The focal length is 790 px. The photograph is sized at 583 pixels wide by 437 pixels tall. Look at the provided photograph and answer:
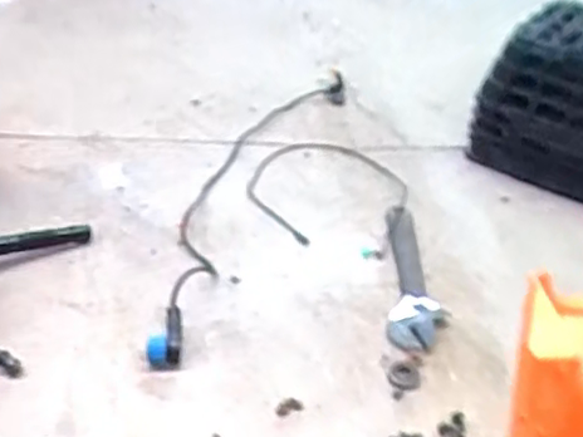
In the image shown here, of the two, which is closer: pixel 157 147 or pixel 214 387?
pixel 214 387

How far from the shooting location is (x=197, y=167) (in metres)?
1.21

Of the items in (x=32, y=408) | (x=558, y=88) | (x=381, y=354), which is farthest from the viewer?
(x=558, y=88)

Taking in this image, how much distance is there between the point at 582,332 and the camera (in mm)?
388

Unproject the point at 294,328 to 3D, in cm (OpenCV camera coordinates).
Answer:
(0.4, 12.6, 90.6)

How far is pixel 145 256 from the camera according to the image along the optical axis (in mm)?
1019

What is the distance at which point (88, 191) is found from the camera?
3.780 feet

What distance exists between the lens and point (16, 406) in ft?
2.61

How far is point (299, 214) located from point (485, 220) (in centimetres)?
26.9

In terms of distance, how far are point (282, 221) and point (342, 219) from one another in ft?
0.28

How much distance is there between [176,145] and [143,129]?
6.2 cm

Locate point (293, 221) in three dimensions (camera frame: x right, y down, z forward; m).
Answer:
(0.003, 0.004, 1.117)

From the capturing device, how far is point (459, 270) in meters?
1.03

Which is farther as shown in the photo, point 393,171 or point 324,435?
point 393,171

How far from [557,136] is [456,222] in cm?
21.9

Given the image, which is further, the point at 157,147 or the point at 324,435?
the point at 157,147

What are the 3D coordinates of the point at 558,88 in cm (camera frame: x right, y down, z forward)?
(39.6, -19.3, 118.1)

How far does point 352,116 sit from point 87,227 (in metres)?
0.59

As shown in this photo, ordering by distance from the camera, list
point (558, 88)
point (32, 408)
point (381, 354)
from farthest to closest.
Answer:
point (558, 88)
point (381, 354)
point (32, 408)

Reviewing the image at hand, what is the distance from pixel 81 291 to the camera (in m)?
0.96

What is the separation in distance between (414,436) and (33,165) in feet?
2.40

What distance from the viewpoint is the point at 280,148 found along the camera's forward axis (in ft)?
4.18

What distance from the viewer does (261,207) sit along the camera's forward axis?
1.13m
